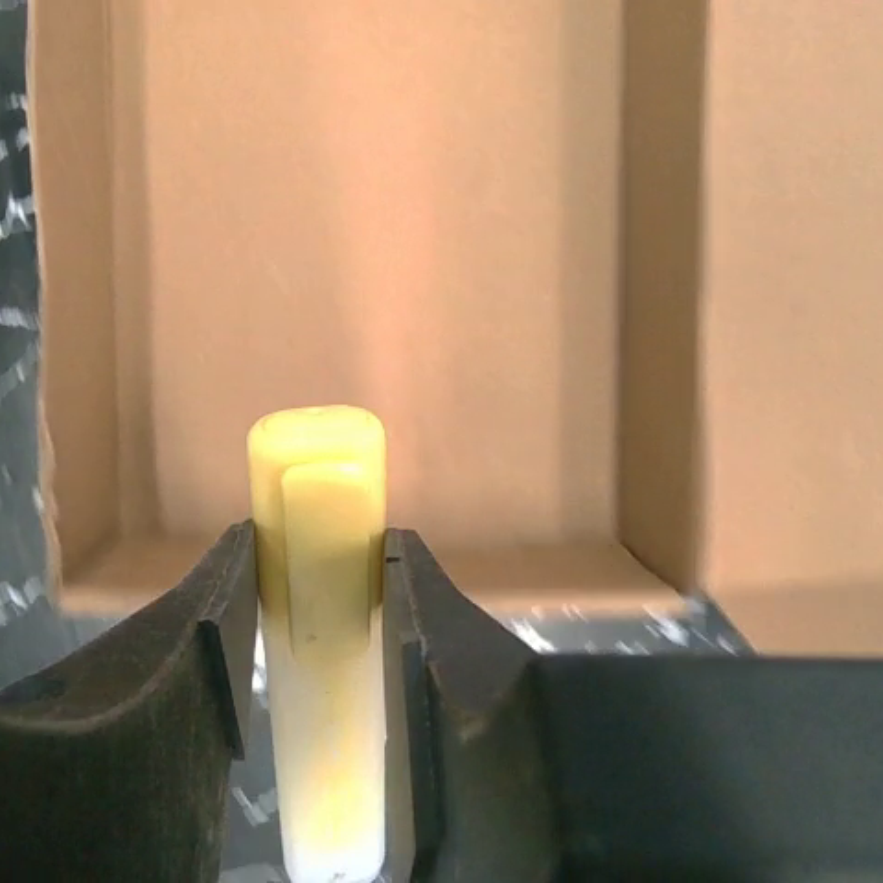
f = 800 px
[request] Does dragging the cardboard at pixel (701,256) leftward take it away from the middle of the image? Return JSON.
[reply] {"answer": "no"}
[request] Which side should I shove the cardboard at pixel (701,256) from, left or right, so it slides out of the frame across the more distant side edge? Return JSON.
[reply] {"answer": "right"}
